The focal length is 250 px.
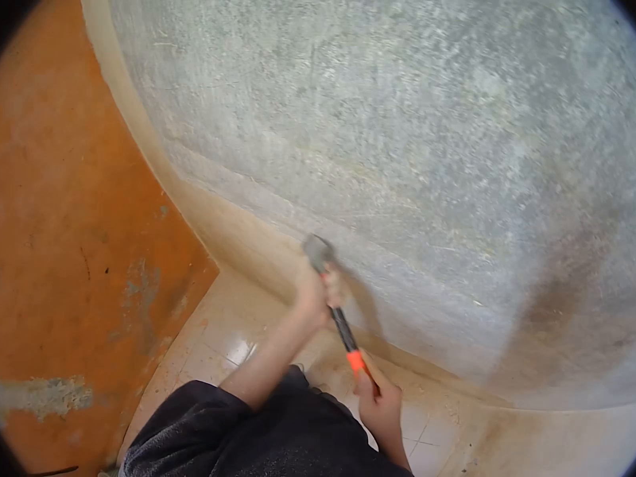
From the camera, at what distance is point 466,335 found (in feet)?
1.35

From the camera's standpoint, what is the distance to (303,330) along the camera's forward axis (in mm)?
354

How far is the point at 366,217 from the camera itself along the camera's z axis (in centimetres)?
28.7

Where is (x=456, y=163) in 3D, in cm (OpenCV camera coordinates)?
(10.7, -5.9, 16.2)

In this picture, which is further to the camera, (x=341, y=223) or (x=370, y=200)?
(x=341, y=223)

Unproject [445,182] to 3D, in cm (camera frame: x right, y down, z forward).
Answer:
(10.7, -4.8, 18.2)

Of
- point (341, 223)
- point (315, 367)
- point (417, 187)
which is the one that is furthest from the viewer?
point (315, 367)

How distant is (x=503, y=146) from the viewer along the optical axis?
12.4cm

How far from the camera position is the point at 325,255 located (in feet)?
1.31

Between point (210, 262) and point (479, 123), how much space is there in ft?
4.72

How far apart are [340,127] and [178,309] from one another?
1.39 metres

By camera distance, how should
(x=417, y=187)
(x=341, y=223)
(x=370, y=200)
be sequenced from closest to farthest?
(x=417, y=187) < (x=370, y=200) < (x=341, y=223)

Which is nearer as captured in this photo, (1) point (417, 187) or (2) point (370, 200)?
(1) point (417, 187)

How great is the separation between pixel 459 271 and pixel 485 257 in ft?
0.17

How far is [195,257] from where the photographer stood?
1.18 meters

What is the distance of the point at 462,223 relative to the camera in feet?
0.67

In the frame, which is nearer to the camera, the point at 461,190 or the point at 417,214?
the point at 461,190

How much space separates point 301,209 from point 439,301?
26.8 centimetres

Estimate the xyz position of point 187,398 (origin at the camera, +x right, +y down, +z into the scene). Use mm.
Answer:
(-188, 225, 257)

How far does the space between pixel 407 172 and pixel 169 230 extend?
38.64 inches

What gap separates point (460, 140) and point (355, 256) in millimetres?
263

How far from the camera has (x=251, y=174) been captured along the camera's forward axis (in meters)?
0.35

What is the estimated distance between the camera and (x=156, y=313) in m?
1.01
